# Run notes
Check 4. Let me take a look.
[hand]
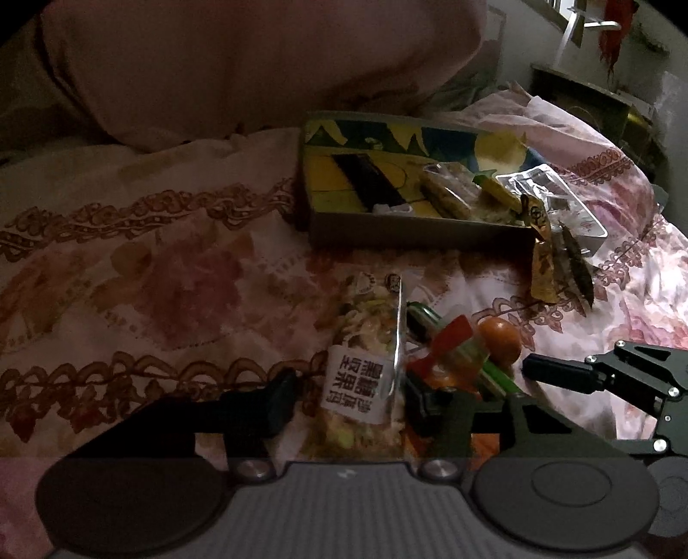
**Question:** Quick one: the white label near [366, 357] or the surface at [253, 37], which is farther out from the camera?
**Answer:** The surface at [253, 37].

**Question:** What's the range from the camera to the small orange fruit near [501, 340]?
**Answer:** 17.8 cm.

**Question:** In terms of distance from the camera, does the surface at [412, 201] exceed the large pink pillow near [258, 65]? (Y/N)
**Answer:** N.

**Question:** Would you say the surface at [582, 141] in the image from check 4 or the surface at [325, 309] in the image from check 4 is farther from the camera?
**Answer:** The surface at [582, 141] in the image from check 4.

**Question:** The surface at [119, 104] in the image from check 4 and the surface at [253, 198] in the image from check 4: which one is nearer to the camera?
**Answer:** The surface at [253, 198] in the image from check 4.

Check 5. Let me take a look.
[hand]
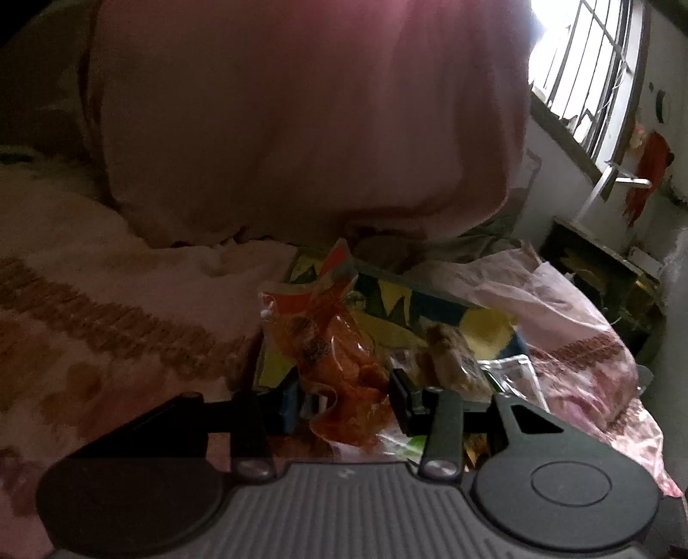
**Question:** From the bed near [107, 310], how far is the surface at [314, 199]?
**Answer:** 41.4 cm.

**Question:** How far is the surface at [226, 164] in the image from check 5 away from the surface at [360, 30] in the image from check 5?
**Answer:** 31.8 cm.

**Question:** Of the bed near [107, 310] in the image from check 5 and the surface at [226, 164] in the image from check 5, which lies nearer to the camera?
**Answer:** The bed near [107, 310] in the image from check 5.

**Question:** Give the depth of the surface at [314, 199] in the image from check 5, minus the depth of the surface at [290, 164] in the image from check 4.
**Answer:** 25.2 cm.

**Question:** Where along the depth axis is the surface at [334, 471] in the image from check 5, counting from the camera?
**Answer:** 6.1 cm.

